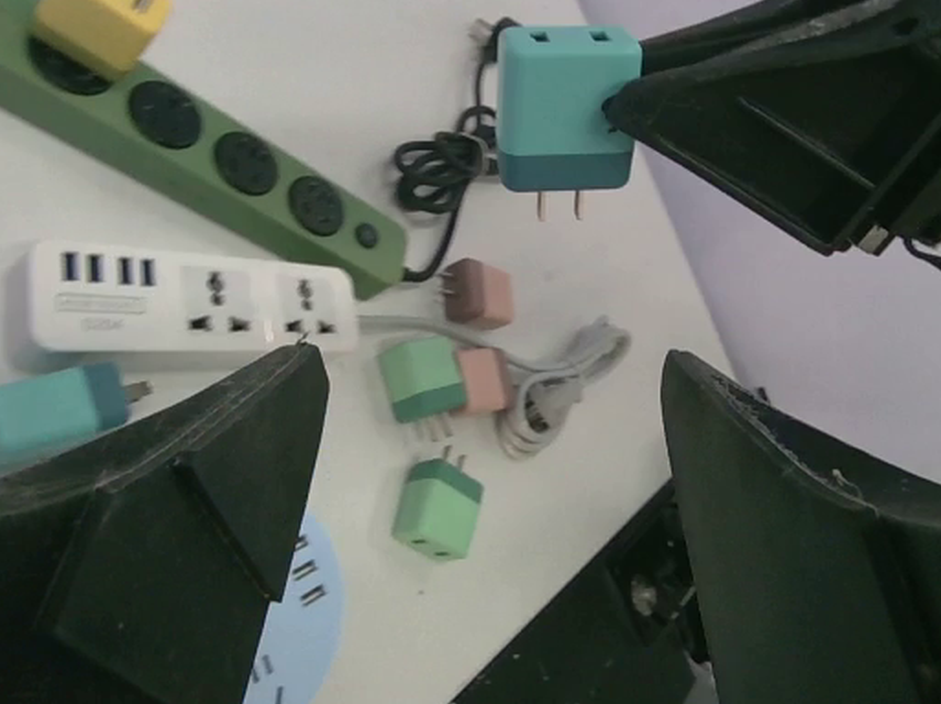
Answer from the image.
Suppose the image were accidentally flipped horizontally. Would the plug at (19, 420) then show up to the right or left of the round blue socket?
Answer:
right
In a mirrored, selfie-style preview of this shot, which way from the round blue socket is the plug: left or right?
Answer:
right
Which of the round blue socket or the plug leaves more empty space between itself and the bottom of the image?
Answer:
the plug
